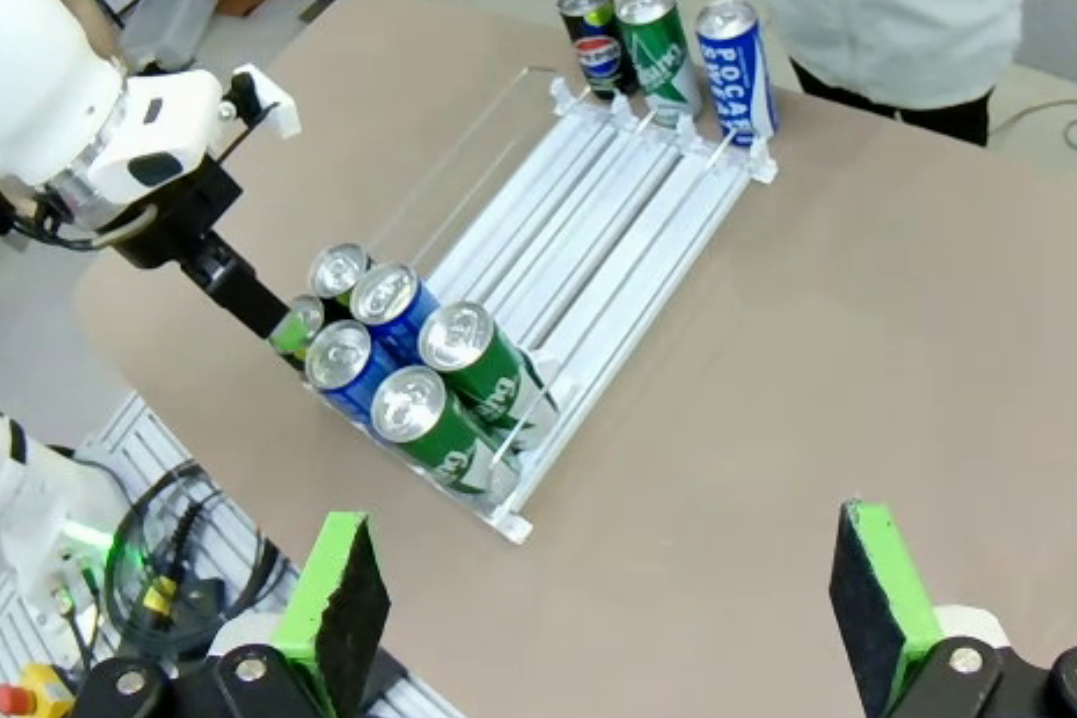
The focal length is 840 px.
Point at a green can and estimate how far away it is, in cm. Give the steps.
Pixel: (464, 343)
Endpoints: (464, 399), (517, 348)
Size in pixels = √((517 - 464)² + (399 - 348)²) = 74 px
Actual size ≈ 4.9 cm
Distance from the camera = focal length · actual size / size in pixels = 840 · 4.9 / 74 = 55.6 cm
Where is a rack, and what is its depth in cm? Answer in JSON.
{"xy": [570, 225], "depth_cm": 73.2}
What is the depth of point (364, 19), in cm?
104.8
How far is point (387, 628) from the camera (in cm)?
56.9
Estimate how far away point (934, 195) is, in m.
0.66
